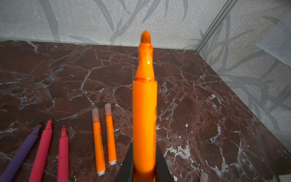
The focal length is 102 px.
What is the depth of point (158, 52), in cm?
53.9
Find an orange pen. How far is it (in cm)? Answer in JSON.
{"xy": [145, 102], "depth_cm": 5.6}
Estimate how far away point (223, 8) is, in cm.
57.6
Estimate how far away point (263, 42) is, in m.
0.407
